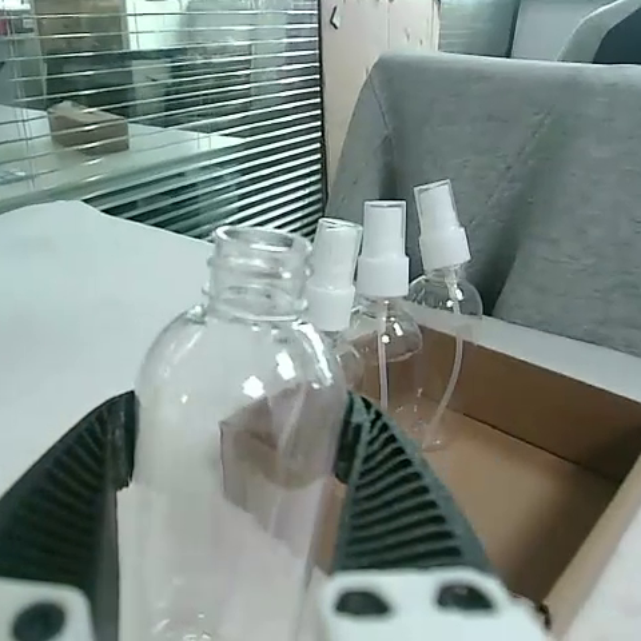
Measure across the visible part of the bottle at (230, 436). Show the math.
Actual size ~ 4.1 cm
Edges: (137, 430), (337, 443)
Size in the image = sqrt((337 - 137)**2 + (443 - 430)**2) = 200 px
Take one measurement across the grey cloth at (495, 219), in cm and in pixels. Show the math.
Actual size ~ 19.6 cm
Edges: (489, 312), (506, 61)
Size in the image = sqrt((506 - 489)**2 + (312 - 61)**2) = 252 px
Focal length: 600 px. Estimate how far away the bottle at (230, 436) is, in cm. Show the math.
Distance from the camera = focal length * actual size / size in the image = 600 * 4.1 / 200 = 12.3 cm
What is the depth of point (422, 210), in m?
0.294
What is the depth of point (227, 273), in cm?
12.2
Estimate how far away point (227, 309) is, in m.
0.122
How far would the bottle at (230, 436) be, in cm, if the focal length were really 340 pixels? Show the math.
Distance from the camera = focal length * actual size / size in the image = 340 * 4.1 / 200 = 7.0 cm
